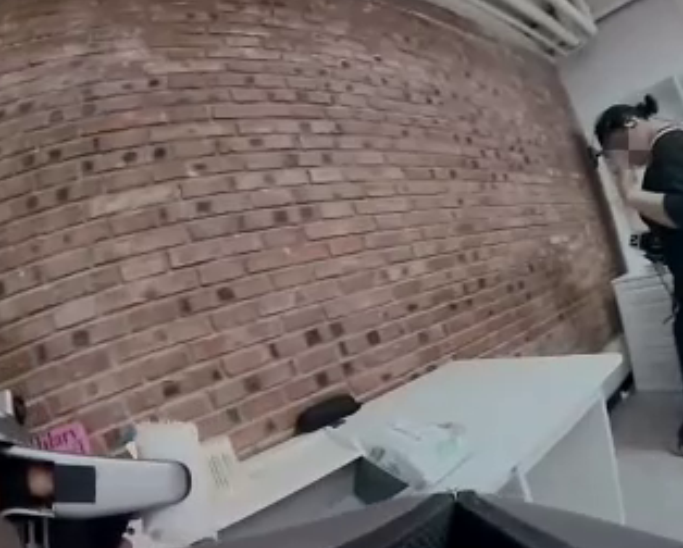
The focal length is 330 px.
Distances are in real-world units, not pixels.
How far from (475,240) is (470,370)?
2.015 feet

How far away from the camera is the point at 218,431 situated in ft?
2.551

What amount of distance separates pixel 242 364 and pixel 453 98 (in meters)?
1.405

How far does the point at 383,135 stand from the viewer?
1201mm

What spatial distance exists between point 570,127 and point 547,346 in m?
1.726

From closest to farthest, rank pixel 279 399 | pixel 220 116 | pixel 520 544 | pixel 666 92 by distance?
pixel 520 544 → pixel 279 399 → pixel 220 116 → pixel 666 92

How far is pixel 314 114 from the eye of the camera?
1.108 m

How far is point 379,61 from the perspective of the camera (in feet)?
4.239

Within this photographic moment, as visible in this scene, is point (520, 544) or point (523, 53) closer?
point (520, 544)

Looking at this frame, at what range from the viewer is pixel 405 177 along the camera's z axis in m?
1.194

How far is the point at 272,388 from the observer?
2.797 ft

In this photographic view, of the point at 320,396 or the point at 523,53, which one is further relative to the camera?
the point at 523,53

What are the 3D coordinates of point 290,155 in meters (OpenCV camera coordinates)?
(-0.163, -0.358, 1.041)

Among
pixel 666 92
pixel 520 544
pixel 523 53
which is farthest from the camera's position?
pixel 523 53

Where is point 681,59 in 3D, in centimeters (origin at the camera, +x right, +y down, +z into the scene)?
(201.2, -159.3, 126.8)

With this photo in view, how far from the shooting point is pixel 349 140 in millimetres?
1136

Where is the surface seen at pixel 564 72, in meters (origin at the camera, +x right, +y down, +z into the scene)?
(1.591, -1.695, 2.064)

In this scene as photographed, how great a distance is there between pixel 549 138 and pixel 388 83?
3.831 ft

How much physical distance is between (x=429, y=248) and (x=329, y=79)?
0.710 m

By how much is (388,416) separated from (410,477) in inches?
13.80

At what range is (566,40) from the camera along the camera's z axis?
5.843 ft

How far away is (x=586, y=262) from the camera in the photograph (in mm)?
1607

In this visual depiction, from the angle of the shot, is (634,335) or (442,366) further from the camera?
(634,335)
